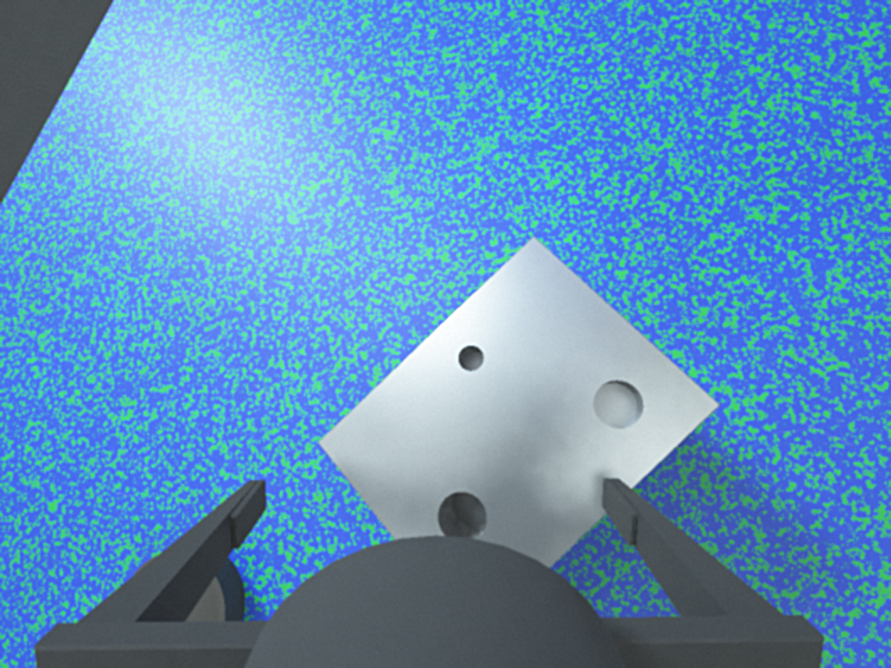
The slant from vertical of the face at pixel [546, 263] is 90°.
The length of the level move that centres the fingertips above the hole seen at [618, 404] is 0.065 m.
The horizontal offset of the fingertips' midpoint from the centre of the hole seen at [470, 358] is 0.046 m.
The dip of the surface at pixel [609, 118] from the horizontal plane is 0°.
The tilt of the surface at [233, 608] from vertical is 1°.
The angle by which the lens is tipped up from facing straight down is 15°.
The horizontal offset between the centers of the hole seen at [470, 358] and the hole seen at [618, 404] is 0.053 m.
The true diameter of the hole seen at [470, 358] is 0.010 m.
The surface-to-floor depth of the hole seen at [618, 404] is 0.011 m.
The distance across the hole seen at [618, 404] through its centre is 0.016 m.
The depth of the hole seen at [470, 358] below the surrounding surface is 0.016 m.
